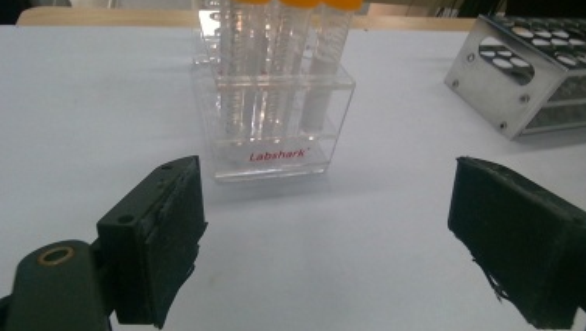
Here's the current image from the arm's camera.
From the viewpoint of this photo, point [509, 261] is 7.8 cm away.
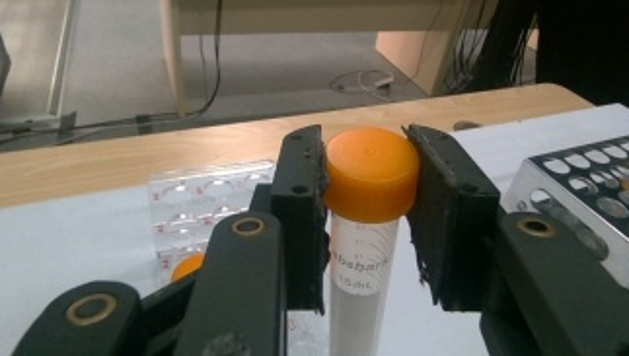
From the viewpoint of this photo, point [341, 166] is 9.7 cm away.
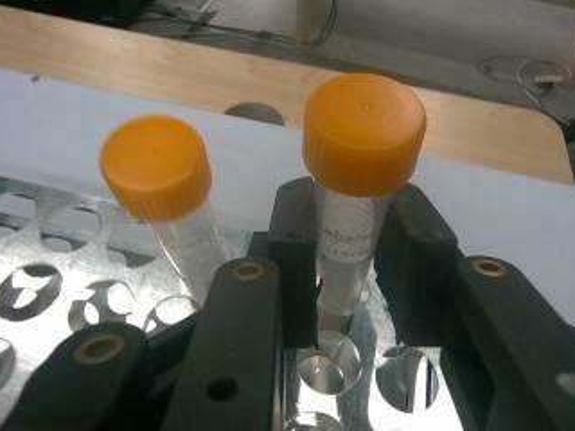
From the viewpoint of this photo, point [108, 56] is 34.2 cm away.
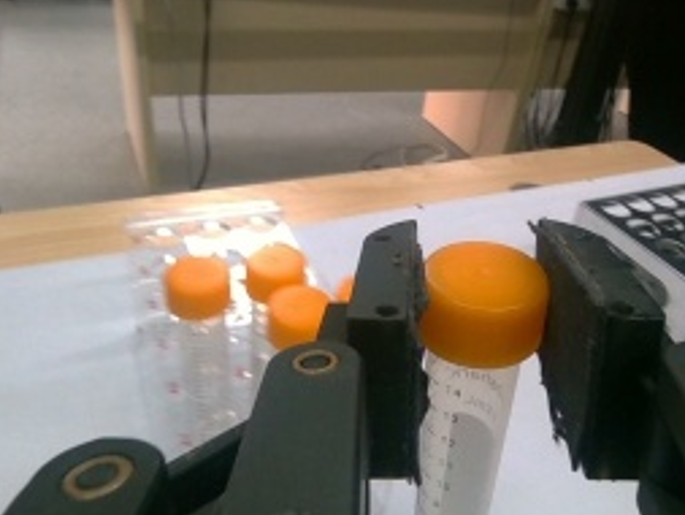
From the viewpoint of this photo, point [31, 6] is 315.9 cm away.
